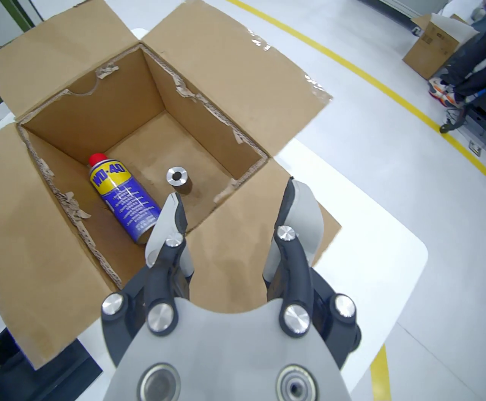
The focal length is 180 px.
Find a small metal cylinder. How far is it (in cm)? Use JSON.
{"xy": [178, 179], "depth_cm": 34.7}
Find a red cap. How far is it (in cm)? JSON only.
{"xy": [98, 159], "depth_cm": 33.6}
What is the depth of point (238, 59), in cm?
25.7
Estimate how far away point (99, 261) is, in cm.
19.7
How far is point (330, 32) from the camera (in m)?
1.618
